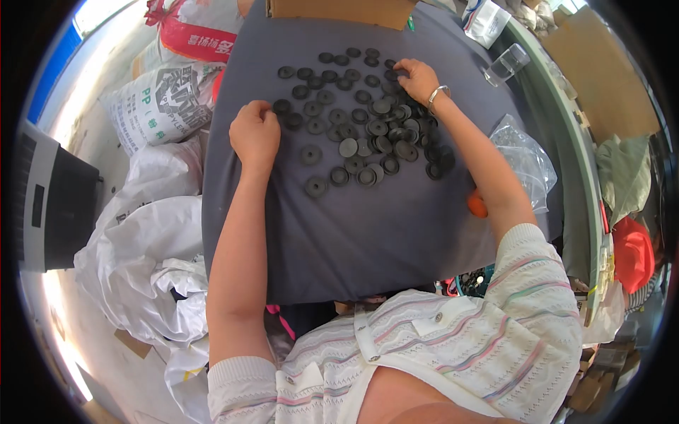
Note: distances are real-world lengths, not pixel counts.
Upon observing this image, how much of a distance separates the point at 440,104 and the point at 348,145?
17.6 cm

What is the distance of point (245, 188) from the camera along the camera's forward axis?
27.3cm

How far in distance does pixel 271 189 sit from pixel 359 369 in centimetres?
27.7

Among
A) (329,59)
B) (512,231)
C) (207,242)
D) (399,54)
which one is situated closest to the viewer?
(512,231)

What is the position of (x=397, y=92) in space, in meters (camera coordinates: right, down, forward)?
(0.107, -0.240, 0.398)

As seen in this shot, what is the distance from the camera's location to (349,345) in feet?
0.798

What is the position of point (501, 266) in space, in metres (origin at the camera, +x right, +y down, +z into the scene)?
(0.188, 0.071, 0.208)

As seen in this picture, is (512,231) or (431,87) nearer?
(512,231)

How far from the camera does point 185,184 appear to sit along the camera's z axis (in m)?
0.567

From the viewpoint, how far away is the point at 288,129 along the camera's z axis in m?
0.347

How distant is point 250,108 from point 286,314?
36.0cm

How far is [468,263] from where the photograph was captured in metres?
0.365

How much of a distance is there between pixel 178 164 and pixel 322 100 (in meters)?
0.559

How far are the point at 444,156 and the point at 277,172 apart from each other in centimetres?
30.9

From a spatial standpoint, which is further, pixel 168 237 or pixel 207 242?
pixel 168 237

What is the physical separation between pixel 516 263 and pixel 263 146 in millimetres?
357

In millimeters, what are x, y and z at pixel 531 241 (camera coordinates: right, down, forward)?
(221, 41, 187)

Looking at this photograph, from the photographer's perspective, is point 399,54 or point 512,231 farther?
point 399,54

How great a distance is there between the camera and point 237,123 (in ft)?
0.887

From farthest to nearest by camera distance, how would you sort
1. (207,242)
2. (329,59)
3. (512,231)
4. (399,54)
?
(399,54)
(329,59)
(207,242)
(512,231)

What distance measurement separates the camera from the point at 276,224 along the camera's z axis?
1.039ft

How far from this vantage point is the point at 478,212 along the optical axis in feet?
1.217

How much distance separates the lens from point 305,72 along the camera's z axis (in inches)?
14.62
